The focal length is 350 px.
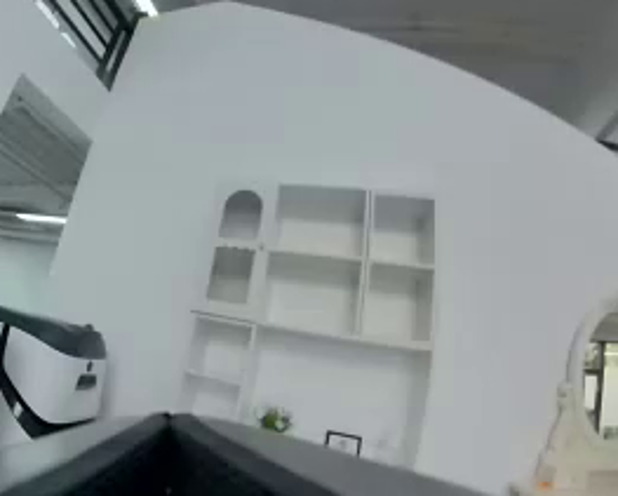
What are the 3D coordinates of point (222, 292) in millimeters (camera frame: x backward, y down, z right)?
(-1479, 194, -362)

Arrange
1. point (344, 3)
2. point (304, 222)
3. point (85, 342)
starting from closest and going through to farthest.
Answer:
point (85, 342), point (304, 222), point (344, 3)

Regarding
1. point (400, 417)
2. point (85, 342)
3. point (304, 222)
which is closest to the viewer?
point (85, 342)

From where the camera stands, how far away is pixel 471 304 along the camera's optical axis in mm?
1692

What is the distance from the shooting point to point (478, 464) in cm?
147.9

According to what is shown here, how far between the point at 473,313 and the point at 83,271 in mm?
2088

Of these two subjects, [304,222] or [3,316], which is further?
[304,222]

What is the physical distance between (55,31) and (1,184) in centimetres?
282.5

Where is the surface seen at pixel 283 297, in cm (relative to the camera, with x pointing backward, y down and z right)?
(-172.5, 23.8, -11.8)

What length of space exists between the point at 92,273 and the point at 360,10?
495.7 cm

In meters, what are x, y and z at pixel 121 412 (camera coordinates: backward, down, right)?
(-1.548, 0.877, -0.911)

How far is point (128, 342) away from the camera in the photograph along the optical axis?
1.665m

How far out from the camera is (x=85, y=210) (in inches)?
76.07

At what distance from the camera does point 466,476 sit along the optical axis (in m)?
1.463

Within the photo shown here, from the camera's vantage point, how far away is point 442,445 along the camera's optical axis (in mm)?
1512

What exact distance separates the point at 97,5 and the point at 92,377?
9.470 feet

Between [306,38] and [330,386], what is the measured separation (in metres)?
2.133

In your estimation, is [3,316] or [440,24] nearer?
[3,316]

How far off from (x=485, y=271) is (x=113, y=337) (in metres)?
1.901

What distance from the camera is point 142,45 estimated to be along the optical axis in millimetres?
2387

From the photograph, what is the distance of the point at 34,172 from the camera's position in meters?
2.865

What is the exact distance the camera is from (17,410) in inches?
37.71
